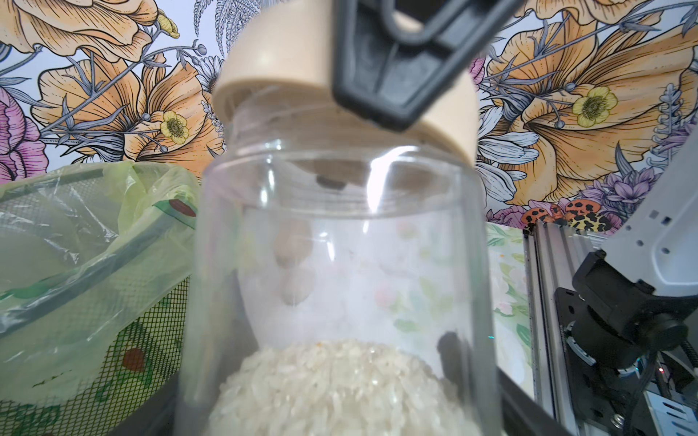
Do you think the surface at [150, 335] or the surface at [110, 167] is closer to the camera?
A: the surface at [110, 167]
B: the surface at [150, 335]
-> B
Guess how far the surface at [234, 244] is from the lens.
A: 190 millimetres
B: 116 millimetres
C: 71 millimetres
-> C
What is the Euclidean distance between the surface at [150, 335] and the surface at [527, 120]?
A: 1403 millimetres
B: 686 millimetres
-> B
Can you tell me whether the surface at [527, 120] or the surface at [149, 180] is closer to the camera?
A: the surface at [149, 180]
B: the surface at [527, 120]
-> A
